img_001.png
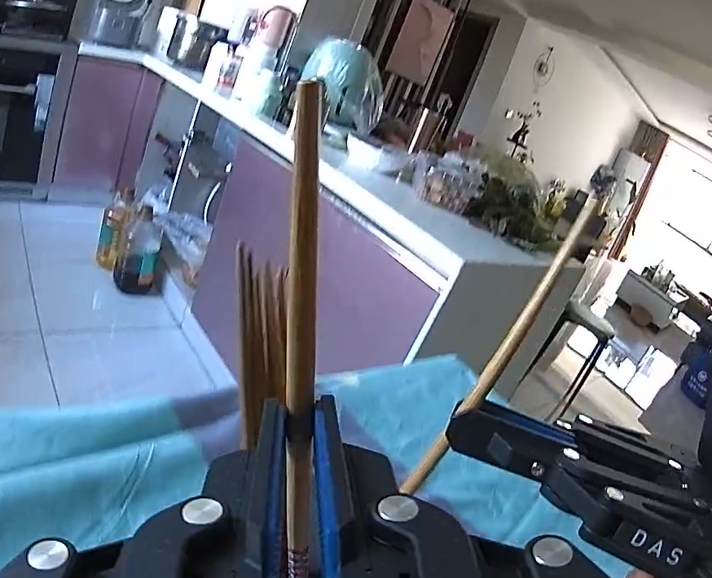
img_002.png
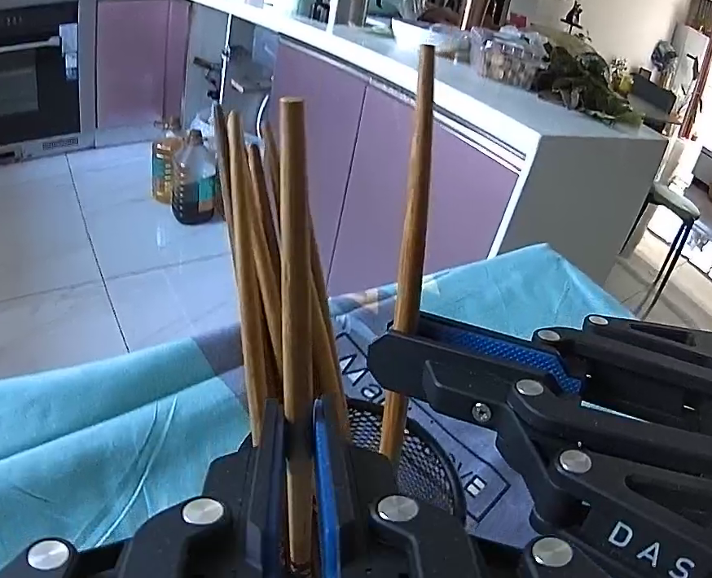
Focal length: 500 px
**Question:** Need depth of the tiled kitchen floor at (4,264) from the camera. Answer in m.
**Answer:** 1.37 metres.

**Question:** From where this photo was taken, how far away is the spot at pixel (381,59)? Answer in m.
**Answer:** 0.94 metres.

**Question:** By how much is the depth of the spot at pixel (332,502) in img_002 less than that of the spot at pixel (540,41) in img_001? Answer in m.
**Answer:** 4.22 metres.

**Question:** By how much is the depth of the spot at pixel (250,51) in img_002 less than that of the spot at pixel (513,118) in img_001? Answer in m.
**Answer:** 3.02 metres.

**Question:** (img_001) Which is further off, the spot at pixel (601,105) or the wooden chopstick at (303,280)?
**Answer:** The spot at pixel (601,105).

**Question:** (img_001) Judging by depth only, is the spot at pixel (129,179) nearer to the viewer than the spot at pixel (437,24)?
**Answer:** Yes.

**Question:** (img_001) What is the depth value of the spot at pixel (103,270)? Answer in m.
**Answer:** 1.83 metres.

